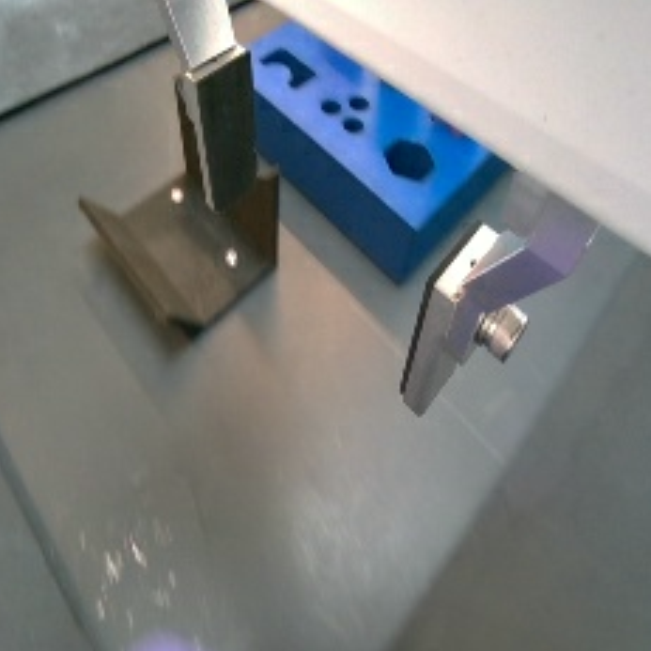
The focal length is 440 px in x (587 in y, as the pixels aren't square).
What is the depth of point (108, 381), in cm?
31.4
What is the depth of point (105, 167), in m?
0.412
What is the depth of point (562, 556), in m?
0.225
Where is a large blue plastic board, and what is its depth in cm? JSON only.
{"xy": [393, 198], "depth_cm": 33.9}
